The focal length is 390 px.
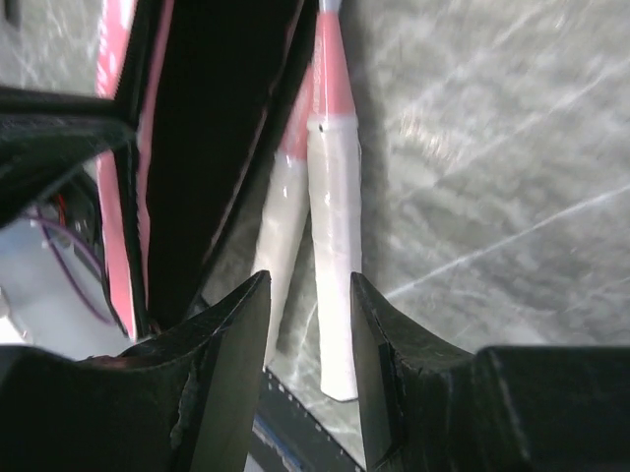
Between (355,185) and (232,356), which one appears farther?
(355,185)

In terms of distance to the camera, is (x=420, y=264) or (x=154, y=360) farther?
(x=420, y=264)

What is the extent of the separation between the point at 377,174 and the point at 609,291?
113mm

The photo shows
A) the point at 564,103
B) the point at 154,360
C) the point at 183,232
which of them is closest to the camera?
the point at 154,360

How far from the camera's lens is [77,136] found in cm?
15.3

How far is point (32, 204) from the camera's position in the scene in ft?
0.56

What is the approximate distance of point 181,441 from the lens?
0.213ft

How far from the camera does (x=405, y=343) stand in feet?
0.27

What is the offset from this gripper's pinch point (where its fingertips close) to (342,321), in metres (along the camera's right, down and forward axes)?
(0.016, 0.030, 0.065)

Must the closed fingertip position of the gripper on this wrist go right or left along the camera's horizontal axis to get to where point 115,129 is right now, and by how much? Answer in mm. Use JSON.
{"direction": "left", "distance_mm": 81}

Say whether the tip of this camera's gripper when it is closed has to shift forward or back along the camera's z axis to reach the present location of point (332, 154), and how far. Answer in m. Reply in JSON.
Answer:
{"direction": "forward", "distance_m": 0.036}

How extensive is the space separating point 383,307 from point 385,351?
3.2 cm

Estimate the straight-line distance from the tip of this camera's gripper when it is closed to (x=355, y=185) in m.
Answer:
0.06

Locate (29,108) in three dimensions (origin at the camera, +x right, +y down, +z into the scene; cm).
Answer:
(-10.9, -4.7, 14.3)

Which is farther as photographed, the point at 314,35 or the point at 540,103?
the point at 314,35

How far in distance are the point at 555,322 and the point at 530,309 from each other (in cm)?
1.1

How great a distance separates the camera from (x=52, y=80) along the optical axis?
36.9 centimetres

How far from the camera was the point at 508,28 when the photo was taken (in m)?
0.15

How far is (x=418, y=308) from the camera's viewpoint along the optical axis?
0.21 metres

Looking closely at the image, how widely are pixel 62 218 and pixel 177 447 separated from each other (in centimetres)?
46.2

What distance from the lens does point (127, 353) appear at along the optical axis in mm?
76

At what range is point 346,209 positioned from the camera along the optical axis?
19.5cm

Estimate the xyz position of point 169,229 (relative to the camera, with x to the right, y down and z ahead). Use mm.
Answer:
(-89, -3, 226)

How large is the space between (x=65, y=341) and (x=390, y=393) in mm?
710

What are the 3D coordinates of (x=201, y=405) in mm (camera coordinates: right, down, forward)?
(-22, 31, 69)

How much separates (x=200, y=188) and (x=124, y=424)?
184 millimetres

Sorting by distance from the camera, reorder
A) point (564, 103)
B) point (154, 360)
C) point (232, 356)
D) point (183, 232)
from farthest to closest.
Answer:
point (183, 232), point (564, 103), point (232, 356), point (154, 360)
